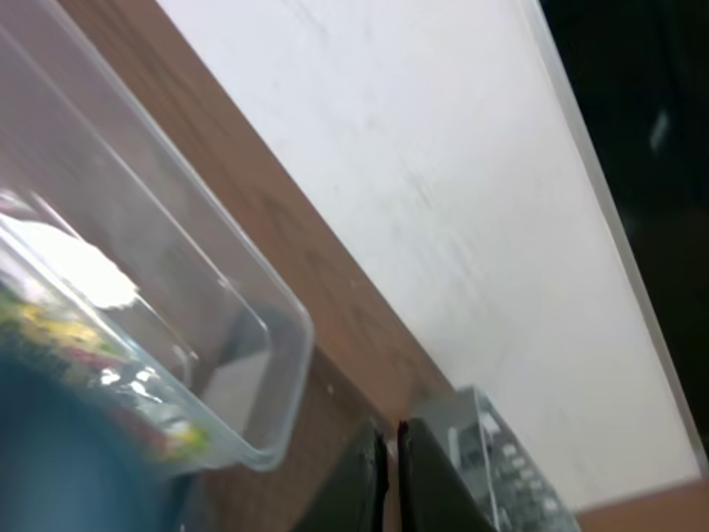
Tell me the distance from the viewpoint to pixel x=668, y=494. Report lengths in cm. 107.6
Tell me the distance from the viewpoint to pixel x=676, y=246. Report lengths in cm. 210.3
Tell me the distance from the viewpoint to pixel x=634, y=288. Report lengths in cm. 76.7
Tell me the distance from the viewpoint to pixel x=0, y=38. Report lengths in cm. 28.0
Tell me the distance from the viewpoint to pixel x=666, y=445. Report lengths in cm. 100.8
